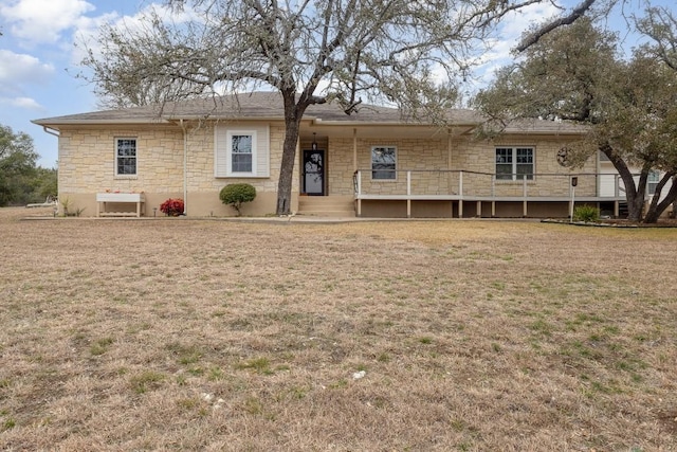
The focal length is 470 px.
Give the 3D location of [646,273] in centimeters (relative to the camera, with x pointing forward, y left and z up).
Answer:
(637, -415, -64)

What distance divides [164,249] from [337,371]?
572cm

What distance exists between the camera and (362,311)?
14.5ft

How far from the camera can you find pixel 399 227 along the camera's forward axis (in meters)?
12.1

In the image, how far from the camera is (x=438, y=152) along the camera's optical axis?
18.0 meters

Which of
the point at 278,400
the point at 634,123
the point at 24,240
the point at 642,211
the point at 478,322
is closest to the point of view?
the point at 278,400

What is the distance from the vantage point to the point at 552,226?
1311cm

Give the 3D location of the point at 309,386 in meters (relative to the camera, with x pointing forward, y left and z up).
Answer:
(2.83, 0.17, -0.96)

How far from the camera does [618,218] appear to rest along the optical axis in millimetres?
16688

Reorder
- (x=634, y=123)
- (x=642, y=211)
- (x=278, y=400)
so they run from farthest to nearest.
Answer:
(x=642, y=211) > (x=634, y=123) > (x=278, y=400)

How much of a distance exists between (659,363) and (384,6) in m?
10.7

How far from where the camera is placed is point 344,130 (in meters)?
16.9

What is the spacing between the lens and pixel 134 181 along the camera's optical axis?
53.2 feet

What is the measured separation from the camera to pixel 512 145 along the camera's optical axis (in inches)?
722

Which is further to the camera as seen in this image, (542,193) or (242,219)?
(542,193)

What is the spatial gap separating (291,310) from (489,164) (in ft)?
50.5

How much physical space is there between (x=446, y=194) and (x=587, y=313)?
12.7 meters

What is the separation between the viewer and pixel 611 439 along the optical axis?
232 centimetres

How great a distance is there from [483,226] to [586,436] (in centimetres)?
1072

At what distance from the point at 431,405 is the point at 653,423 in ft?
3.75

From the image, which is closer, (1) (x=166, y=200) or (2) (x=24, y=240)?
(2) (x=24, y=240)

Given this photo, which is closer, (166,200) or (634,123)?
(634,123)

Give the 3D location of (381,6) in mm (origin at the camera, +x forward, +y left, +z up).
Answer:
(11758, -1064, 5438)
